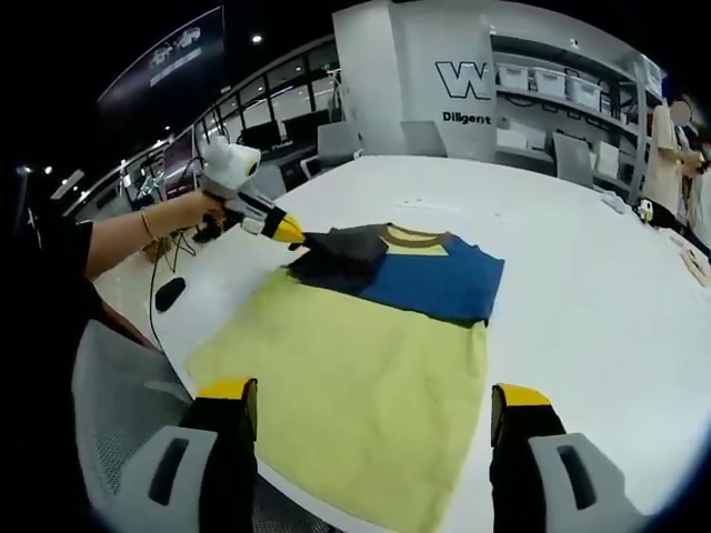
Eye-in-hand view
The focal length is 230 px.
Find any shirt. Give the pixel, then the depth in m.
(356, 379), 0.230 metres
